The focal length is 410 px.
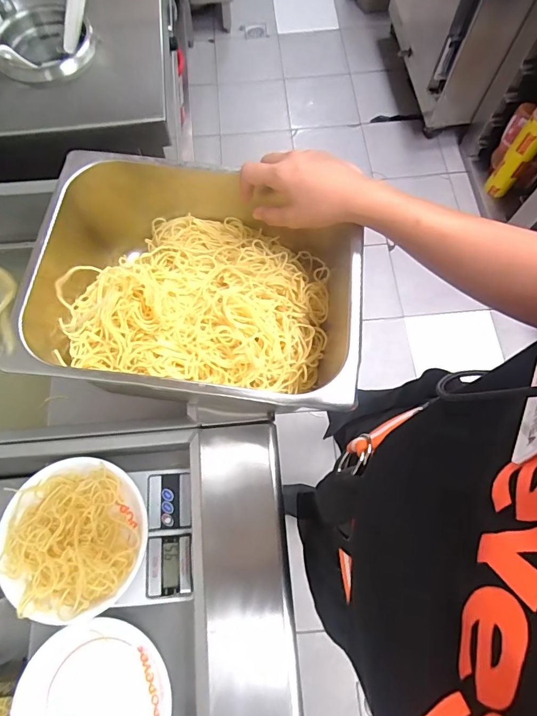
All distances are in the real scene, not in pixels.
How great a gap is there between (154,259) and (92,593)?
0.382 metres

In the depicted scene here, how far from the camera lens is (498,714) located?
14.0 centimetres

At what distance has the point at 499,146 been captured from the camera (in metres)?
1.442

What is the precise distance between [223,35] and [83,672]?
2134 millimetres

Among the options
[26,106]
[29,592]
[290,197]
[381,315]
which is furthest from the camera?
[381,315]

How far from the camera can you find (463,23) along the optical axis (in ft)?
3.811

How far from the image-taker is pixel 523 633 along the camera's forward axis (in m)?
0.144

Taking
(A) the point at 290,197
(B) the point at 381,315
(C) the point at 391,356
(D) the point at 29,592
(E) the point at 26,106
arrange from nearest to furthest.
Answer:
(A) the point at 290,197
(D) the point at 29,592
(E) the point at 26,106
(C) the point at 391,356
(B) the point at 381,315

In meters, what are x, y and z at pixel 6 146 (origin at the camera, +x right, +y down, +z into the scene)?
(-0.375, -0.303, 0.568)

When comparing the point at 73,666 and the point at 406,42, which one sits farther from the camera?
the point at 406,42

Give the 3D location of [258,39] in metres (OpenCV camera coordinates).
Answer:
(-0.045, -1.389, 1.741)

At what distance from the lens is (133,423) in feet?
1.659

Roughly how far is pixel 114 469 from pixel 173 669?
0.776 feet

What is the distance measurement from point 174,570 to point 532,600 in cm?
45.4

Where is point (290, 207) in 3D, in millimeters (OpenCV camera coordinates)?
(22, -153, 409)

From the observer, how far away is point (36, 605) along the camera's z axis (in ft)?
1.484

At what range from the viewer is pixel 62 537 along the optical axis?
471 mm

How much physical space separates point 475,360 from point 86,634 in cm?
137.4

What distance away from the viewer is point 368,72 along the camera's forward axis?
169.2 cm

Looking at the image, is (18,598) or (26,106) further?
(26,106)

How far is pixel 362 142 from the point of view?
1.643 m

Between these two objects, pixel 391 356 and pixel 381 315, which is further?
pixel 381 315

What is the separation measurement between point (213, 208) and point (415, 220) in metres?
0.243
